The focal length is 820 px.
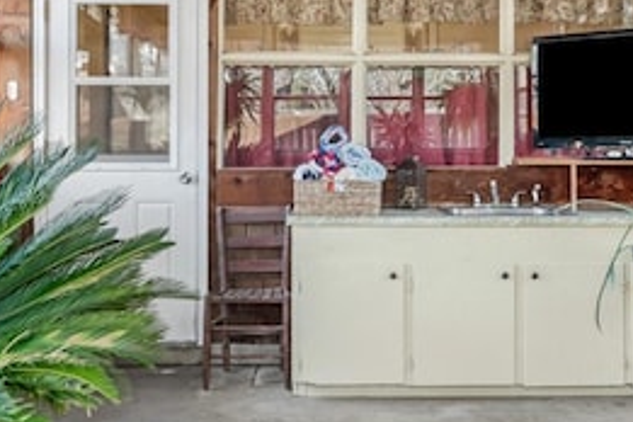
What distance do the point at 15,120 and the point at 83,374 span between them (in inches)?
117

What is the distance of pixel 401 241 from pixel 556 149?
37.9 inches

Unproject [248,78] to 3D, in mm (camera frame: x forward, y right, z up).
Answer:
(4510, -372, 739)

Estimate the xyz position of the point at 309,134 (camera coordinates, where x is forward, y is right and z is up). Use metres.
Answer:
(4.51, -0.04, 0.43)

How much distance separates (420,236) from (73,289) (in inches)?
75.3

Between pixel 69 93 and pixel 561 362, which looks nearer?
pixel 561 362

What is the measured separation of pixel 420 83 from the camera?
4460 millimetres

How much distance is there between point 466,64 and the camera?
174 inches

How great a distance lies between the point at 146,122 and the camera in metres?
4.55

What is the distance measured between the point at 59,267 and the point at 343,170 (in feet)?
5.93

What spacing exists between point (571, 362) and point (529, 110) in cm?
138

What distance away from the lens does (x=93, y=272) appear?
227cm

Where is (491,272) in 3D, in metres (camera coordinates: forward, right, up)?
(3.78, 0.81, -0.28)

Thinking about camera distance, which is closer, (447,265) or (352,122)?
(447,265)

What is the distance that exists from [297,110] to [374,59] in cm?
51

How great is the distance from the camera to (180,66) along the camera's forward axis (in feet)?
14.7

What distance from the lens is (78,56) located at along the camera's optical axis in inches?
178

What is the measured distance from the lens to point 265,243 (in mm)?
4302

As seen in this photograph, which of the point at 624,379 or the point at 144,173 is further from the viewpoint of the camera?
the point at 144,173

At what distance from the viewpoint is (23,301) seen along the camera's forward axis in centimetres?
216

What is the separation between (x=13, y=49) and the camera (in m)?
4.48
